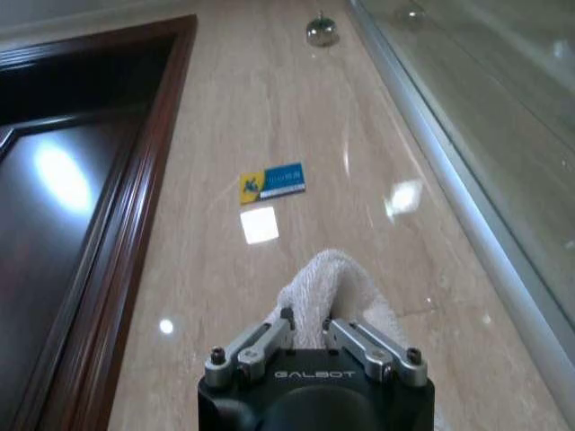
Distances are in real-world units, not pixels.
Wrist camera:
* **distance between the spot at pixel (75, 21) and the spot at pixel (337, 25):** 41.9 inches
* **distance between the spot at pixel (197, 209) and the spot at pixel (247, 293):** 7.0 inches
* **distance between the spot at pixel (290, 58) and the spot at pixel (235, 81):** 6.4 inches
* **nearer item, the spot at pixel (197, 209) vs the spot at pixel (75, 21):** the spot at pixel (197, 209)
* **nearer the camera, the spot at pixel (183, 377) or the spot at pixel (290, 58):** the spot at pixel (183, 377)
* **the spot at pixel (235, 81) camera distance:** 31.0 inches
